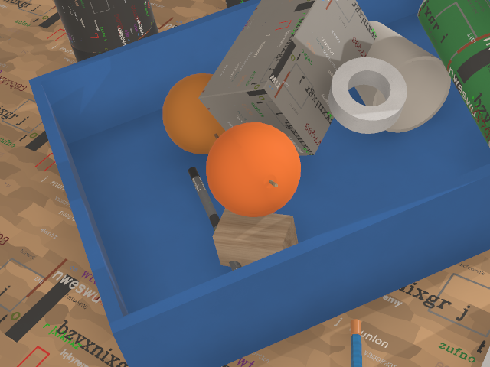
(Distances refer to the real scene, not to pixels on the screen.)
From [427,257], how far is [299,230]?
0.105m

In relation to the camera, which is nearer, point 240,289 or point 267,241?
point 240,289

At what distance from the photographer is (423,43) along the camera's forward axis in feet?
2.463

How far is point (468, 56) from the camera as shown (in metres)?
0.590

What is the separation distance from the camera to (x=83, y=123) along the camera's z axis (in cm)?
72.6

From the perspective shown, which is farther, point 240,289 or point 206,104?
point 206,104

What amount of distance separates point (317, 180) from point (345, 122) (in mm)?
67

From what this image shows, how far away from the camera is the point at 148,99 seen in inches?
28.97

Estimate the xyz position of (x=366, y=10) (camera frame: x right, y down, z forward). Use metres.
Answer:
(0.116, -0.166, 0.765)

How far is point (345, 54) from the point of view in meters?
0.628

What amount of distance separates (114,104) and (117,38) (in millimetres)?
74

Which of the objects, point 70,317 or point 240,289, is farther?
point 70,317

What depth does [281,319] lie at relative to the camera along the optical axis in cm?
52.6

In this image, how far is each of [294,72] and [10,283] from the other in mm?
274

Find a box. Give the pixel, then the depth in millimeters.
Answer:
(288,67), 579 millimeters

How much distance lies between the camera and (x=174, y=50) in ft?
2.344

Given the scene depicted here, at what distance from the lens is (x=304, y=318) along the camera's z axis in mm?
535

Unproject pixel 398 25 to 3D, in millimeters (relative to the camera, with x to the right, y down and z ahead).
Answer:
(150, -154, 779)
